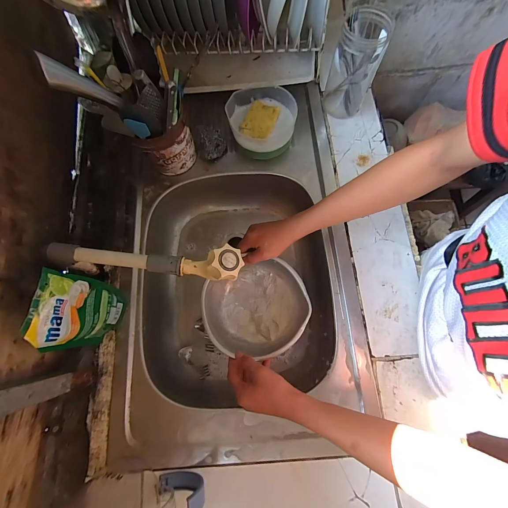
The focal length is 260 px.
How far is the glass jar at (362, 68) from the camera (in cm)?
52.9
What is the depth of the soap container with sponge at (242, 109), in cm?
57.9
